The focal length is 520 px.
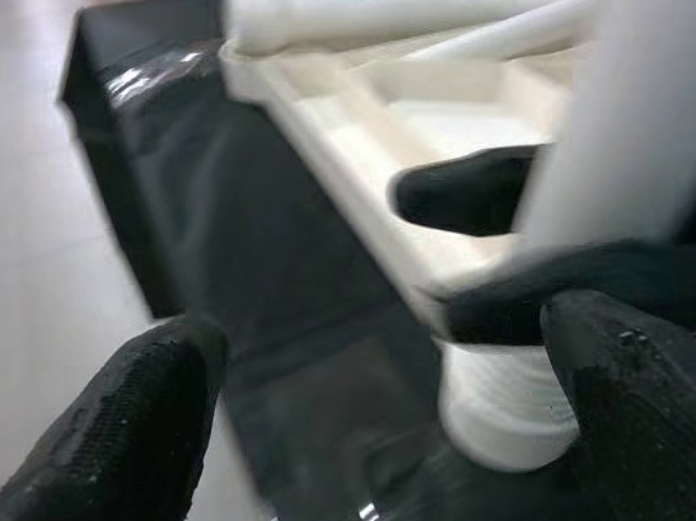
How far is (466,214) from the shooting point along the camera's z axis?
16.5 cm

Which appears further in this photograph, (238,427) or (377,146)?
(377,146)

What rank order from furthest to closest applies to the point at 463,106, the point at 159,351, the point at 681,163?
the point at 463,106, the point at 681,163, the point at 159,351

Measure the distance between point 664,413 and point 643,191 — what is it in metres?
0.068

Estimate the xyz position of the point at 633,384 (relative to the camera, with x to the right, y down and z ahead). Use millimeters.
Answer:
(39, 17, 71)

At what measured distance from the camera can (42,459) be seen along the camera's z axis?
0.062 m

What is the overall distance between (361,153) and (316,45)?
14.1cm

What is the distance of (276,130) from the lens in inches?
15.92

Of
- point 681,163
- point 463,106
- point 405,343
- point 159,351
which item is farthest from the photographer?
point 463,106

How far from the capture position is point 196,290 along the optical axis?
28.6cm

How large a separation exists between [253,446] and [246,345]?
53mm

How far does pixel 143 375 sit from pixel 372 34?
1.328 feet

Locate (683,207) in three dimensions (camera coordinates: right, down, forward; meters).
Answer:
(0.079, -0.012, 0.122)

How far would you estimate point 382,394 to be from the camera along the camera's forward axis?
231 mm

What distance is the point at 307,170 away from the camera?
364 mm

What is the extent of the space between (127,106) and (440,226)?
14.73 inches

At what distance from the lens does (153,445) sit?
0.228 feet

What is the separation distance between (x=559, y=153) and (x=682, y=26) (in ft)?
0.119

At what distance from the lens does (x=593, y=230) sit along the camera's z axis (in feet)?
0.415

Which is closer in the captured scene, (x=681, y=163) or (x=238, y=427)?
(x=681, y=163)

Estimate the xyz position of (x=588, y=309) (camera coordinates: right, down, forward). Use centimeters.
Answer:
(4.1, 0.8, 8.8)

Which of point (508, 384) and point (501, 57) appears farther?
point (501, 57)

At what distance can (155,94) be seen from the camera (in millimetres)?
458
